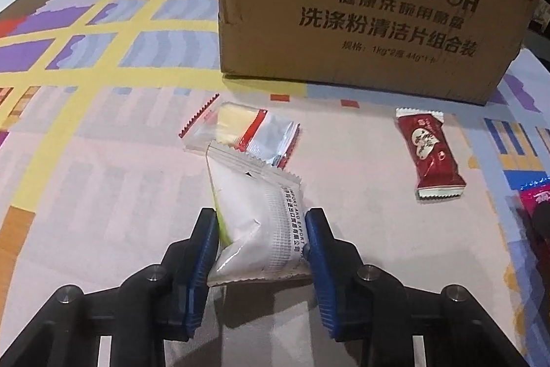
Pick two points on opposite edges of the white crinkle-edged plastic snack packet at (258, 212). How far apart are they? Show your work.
Real size ≈ 3.2 cm
Edges: (217, 213), (303, 212)
Size in the image = √((303 - 217)² + (213 - 212)²) = 86 px
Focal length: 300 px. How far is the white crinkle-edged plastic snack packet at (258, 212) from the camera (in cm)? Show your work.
Depth = focal length × real size / size in the image = 300 × 3.2 / 86 = 11.2 cm
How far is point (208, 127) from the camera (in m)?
0.17
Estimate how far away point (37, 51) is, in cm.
25.2
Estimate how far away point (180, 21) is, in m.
0.28
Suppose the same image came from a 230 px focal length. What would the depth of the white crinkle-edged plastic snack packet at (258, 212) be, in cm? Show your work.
Depth = focal length × real size / size in the image = 230 × 3.2 / 86 = 8.6 cm
